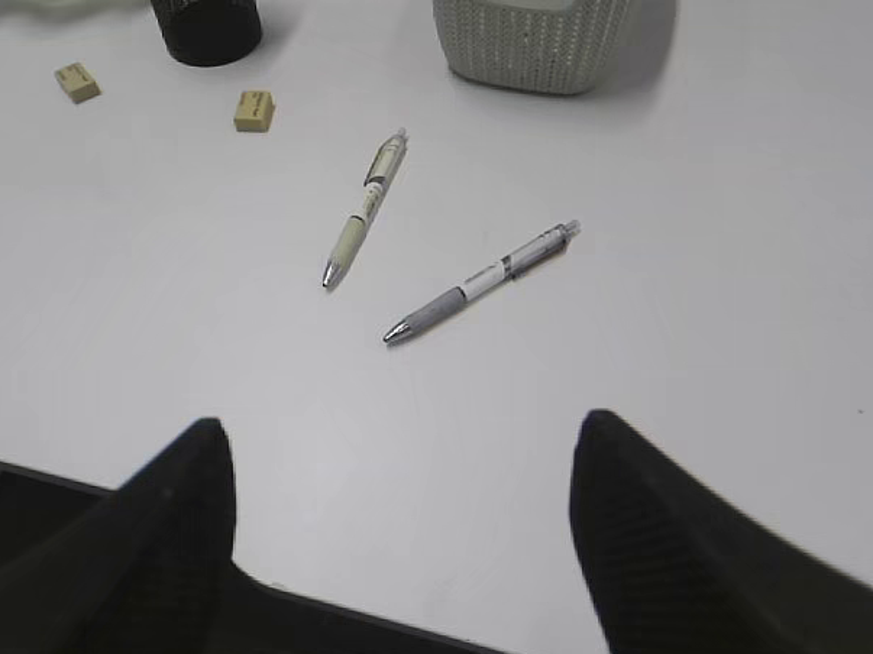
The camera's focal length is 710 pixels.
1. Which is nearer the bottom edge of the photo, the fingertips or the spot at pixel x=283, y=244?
The fingertips.
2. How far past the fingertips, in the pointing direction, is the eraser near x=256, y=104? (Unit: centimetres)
Approx. 42.5 centimetres.
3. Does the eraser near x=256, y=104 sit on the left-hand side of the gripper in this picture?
Yep.
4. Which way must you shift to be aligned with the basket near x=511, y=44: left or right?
Right.
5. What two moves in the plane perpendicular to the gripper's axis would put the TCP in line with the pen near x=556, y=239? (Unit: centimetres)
9.6 centimetres right, 5.8 centimetres down.
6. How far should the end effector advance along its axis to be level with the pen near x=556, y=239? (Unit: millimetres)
Approx. 304 millimetres.
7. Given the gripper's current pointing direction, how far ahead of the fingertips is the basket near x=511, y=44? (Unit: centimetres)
Approx. 41.2 centimetres.
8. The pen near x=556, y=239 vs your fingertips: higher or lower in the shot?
Higher.
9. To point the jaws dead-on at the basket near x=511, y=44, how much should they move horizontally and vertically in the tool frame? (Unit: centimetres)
8.0 centimetres right, 4.4 centimetres up.
